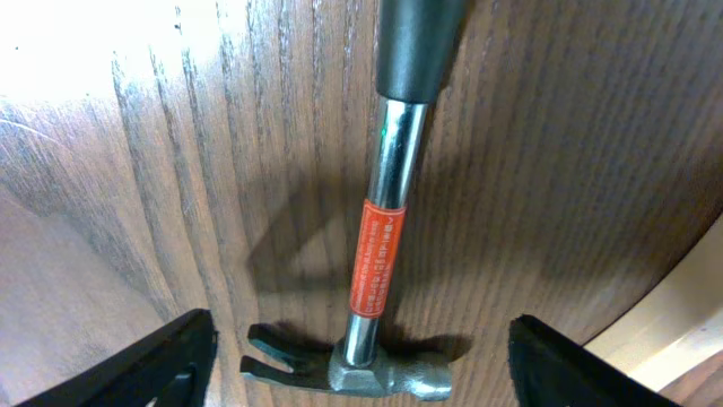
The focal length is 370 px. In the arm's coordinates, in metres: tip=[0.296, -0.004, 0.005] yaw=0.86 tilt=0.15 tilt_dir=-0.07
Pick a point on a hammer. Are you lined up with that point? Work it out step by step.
Hammer: at (353, 369)
Going straight down, the gripper lands at: (359, 315)
Error right in the image ~ -0.002 m
Error up in the image ~ -0.023 m
Image right, in the arm's axes = (cos(yaw), sin(yaw)) = (cos(0.86), sin(0.86)) = (0.652, 0.758)
Image up, in the arm's axes = (-sin(yaw), cos(yaw)) = (-0.758, 0.652)
Move = error right * image right + error up * image up = -0.002 * (0.652, 0.758) + (-0.023) * (-0.758, 0.652) = (0.016, -0.017) m
New position = tip + move = (0.296, -0.004) + (0.016, -0.017) = (0.312, -0.021) m
Length of the move = sqrt(0.016**2 + (-0.017)**2) = 0.023 m
Lined up (within 0.02 m)? 0.023 >= 0.02, so no
